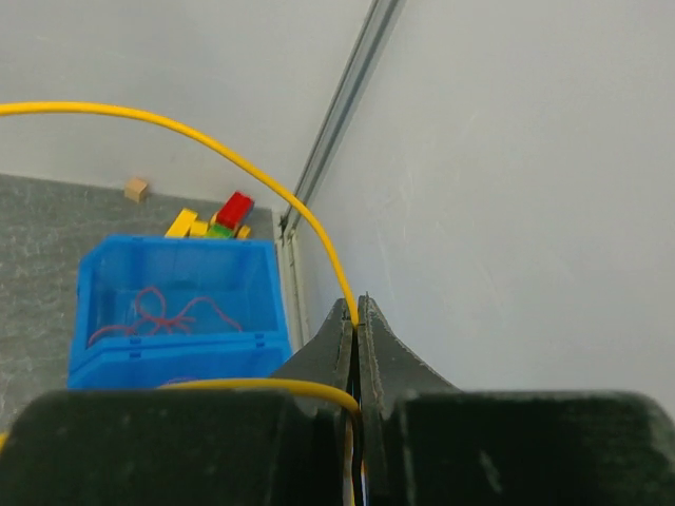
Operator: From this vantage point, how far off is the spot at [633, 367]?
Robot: 0.244m.
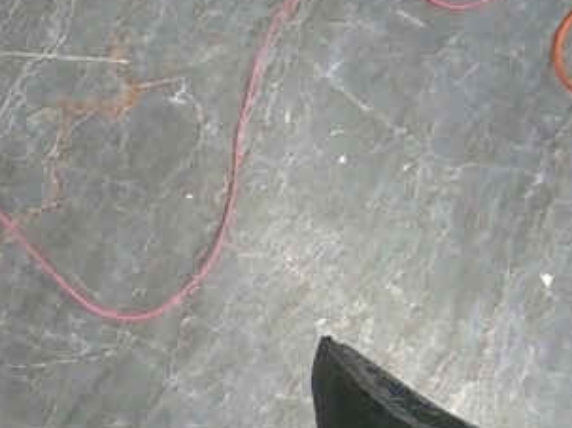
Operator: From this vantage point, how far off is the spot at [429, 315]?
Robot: 0.334m.
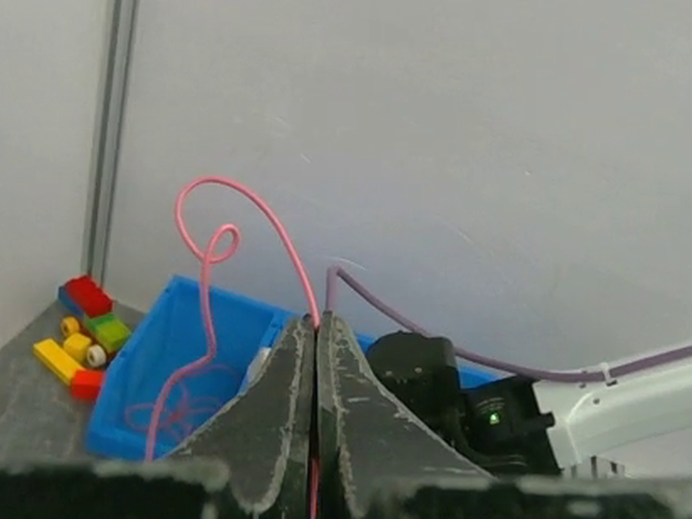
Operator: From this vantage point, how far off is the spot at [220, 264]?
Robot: 1.035m.
